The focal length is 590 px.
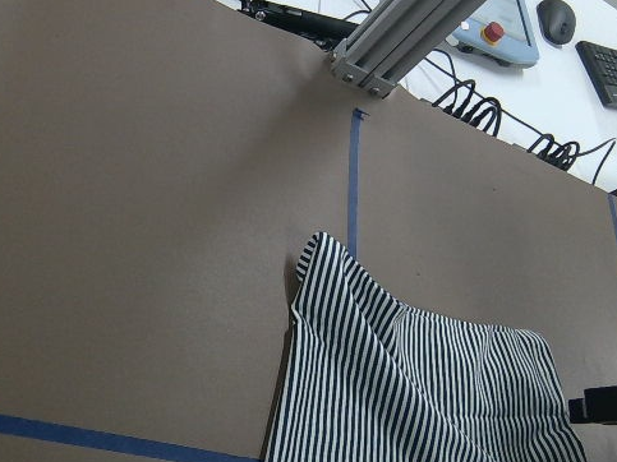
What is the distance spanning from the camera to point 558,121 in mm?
1026

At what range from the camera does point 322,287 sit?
0.470m

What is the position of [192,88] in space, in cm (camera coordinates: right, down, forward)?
(-9.9, -12.1, 50.0)

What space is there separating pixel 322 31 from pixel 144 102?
11.87 inches

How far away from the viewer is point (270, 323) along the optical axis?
0.446 m

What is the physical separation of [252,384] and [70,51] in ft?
0.947

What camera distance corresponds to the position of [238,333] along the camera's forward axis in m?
0.428

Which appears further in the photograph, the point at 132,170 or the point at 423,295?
the point at 423,295

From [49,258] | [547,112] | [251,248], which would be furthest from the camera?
[547,112]

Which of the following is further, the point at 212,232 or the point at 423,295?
the point at 423,295

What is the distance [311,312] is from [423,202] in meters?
0.197

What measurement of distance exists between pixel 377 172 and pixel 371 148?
1.05 inches

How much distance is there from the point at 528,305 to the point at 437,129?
0.208 metres

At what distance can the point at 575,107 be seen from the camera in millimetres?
1081

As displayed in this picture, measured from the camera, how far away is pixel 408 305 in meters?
0.517

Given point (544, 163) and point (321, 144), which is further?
point (544, 163)

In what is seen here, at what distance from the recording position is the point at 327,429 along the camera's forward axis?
1.417 ft

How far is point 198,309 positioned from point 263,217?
0.339 feet

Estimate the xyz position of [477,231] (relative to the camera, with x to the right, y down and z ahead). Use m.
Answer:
(0.173, 0.001, 0.626)

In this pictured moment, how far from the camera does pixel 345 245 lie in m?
0.522

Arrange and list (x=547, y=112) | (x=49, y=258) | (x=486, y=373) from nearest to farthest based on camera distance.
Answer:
1. (x=49, y=258)
2. (x=486, y=373)
3. (x=547, y=112)

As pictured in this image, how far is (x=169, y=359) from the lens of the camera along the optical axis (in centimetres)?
39.3

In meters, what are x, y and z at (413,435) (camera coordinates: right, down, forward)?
(0.081, 0.159, 0.465)
